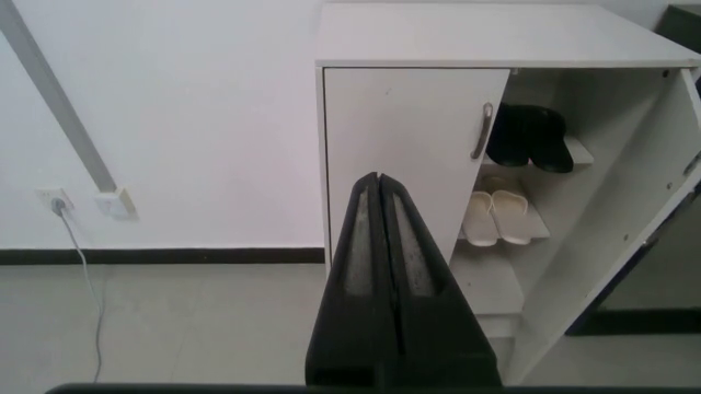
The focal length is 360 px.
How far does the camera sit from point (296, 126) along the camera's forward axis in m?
0.902

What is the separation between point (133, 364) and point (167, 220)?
42.4 centimetres

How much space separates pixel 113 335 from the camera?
1.083 meters

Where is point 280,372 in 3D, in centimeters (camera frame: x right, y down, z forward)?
(-19.3, 48.8, 101.5)

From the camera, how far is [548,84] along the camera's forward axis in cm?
86.1

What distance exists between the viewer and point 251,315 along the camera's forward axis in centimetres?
112.7

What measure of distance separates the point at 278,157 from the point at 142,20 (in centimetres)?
41.5

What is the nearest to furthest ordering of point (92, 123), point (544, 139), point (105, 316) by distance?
point (544, 139) → point (92, 123) → point (105, 316)

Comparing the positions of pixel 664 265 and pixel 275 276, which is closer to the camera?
pixel 664 265

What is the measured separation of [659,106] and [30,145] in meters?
1.380

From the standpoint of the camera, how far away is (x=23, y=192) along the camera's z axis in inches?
40.98

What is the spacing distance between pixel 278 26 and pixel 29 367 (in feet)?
3.824

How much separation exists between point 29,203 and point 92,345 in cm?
46.6

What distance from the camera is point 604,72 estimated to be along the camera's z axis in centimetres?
69.7

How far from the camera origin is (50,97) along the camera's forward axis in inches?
32.49

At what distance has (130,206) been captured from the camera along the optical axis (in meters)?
1.074

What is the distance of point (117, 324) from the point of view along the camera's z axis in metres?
1.104

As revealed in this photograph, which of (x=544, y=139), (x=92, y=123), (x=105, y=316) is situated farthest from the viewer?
(x=105, y=316)

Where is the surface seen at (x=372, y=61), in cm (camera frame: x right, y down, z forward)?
(3.2, -18.7, 48.3)

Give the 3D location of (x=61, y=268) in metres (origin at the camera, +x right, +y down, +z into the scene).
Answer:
(-0.990, 0.235, 1.233)

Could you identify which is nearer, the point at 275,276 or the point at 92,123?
the point at 92,123

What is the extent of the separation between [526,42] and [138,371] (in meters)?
1.223

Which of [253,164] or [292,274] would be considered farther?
[292,274]
